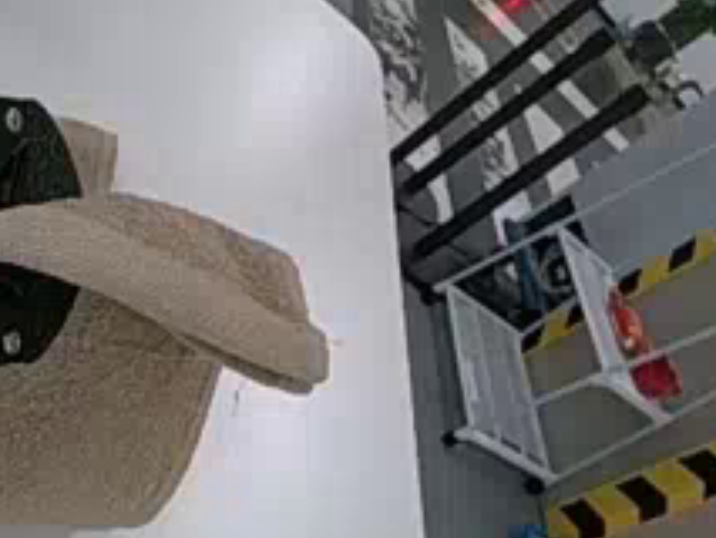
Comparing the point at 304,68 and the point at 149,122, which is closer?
the point at 149,122

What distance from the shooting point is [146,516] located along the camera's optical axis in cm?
31.3

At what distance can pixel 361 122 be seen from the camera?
0.71m

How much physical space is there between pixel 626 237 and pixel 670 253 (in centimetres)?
17.4

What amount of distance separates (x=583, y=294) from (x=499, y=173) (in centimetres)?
168.7

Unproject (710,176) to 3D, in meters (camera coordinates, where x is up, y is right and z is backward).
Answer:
(0.292, 1.102, -2.308)

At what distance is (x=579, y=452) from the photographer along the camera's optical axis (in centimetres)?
218.6

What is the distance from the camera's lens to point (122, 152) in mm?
445

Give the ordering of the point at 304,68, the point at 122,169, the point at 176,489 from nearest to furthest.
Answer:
the point at 176,489 < the point at 122,169 < the point at 304,68

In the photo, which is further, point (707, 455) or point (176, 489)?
point (707, 455)

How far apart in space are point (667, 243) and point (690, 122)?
47.5cm

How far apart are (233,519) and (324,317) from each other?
16.8cm

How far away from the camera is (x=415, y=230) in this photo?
8.209 feet

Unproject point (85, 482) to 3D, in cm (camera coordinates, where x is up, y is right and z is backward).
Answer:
(-8.5, -11.0, -29.4)

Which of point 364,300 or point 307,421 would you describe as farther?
point 364,300

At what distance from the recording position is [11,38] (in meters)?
0.43

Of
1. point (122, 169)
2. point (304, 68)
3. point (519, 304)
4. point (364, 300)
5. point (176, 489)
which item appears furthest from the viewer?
point (519, 304)

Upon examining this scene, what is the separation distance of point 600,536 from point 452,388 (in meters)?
0.57

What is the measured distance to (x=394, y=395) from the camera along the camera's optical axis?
0.51 meters

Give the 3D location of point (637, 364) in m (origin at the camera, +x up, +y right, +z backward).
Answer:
(-0.228, 0.667, -1.794)

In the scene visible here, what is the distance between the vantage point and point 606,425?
2148 millimetres

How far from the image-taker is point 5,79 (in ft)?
1.33

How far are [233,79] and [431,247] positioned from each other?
1.83 metres
